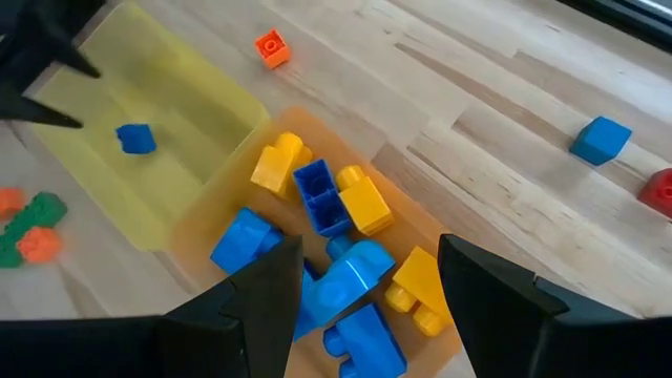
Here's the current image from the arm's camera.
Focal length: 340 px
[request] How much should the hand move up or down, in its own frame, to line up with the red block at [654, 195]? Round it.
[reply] down by 5cm
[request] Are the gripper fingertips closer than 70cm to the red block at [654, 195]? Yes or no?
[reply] yes
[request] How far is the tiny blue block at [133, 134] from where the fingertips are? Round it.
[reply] 40cm
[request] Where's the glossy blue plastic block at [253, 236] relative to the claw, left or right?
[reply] left
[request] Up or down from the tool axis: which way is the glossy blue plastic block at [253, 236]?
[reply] down
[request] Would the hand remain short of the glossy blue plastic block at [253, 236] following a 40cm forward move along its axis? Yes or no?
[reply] no
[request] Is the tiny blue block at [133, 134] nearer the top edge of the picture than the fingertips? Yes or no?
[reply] yes
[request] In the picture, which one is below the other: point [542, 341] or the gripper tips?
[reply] point [542, 341]
